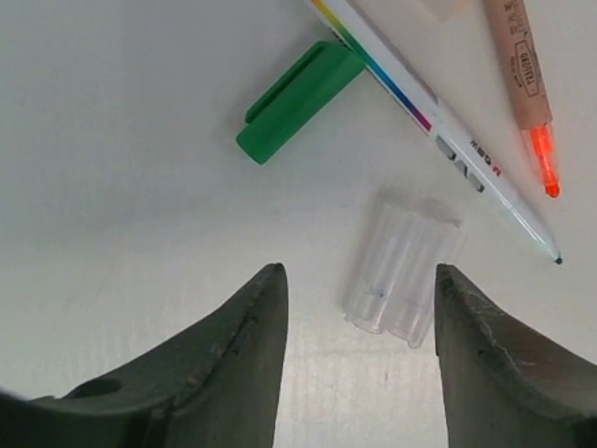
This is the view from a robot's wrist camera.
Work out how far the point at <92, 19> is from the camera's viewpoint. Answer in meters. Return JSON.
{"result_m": 0.160}
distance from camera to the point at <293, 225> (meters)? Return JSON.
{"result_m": 0.181}
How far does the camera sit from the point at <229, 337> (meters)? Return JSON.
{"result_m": 0.097}
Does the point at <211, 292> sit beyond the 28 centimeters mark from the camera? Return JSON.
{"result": false}
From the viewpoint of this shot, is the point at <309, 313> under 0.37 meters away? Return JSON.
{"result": true}
